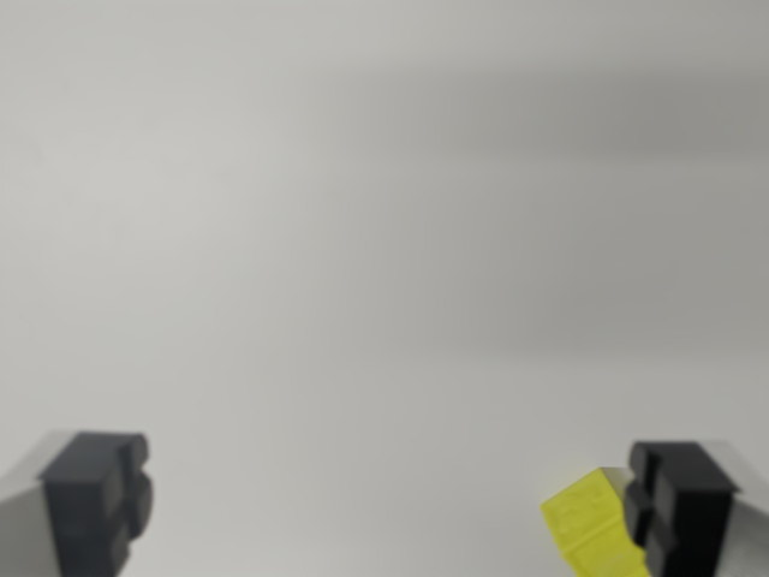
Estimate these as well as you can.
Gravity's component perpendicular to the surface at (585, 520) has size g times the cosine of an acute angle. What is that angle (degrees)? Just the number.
89

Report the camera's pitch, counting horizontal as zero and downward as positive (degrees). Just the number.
74

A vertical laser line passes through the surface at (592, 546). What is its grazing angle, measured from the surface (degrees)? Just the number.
88

